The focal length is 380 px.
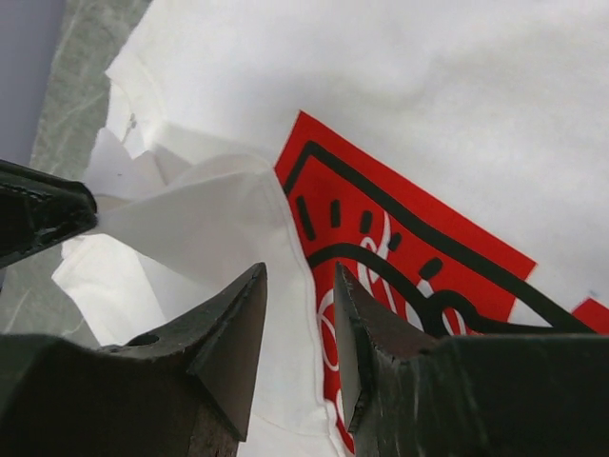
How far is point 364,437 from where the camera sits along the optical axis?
2.98 inches

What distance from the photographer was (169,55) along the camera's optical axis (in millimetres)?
262

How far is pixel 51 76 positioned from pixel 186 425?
1.401ft

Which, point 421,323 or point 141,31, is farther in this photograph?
point 141,31

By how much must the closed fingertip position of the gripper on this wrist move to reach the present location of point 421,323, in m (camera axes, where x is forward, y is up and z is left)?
(0.020, -0.025, -0.055)

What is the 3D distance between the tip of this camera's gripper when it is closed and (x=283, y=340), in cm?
7.5

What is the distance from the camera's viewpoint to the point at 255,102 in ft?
0.723

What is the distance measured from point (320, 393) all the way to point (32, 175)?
6.34 inches

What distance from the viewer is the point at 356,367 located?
7.7 centimetres

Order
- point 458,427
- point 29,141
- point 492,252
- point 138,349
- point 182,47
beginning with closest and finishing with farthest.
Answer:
point 458,427
point 138,349
point 492,252
point 182,47
point 29,141

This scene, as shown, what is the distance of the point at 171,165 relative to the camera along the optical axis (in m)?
0.263

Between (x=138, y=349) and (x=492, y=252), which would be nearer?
(x=138, y=349)

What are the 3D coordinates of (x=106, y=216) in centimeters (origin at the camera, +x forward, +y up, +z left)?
(13.5, 0.4, 7.5)

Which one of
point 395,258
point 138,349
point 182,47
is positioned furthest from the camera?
point 182,47

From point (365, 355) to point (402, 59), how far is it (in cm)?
14.7

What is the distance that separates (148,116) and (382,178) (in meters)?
0.190

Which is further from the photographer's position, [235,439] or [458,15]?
[458,15]

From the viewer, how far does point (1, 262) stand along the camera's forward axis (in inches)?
4.61

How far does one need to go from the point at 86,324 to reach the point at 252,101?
265 mm

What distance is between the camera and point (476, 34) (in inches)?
6.04

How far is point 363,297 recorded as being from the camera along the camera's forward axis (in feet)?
0.348

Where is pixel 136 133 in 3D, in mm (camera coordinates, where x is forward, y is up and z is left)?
(286, 71, 135)

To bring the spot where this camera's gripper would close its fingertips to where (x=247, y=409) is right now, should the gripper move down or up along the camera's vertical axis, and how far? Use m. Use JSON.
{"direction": "down", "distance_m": 0.038}

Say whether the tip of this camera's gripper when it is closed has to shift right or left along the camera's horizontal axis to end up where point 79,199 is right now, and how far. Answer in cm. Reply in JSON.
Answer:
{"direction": "left", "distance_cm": 7.4}

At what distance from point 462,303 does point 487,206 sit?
0.042m

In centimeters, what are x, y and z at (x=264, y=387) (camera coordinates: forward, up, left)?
(21.9, -9.5, 2.8)

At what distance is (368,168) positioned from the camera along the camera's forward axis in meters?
0.181
